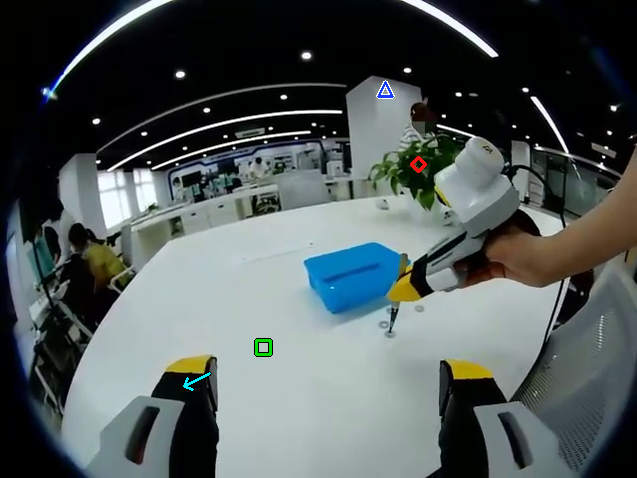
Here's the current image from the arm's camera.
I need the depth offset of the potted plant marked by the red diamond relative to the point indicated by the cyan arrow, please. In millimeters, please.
542 millimetres
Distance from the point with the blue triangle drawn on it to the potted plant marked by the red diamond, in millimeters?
2942 millimetres
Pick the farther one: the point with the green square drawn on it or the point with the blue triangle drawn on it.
the point with the blue triangle drawn on it
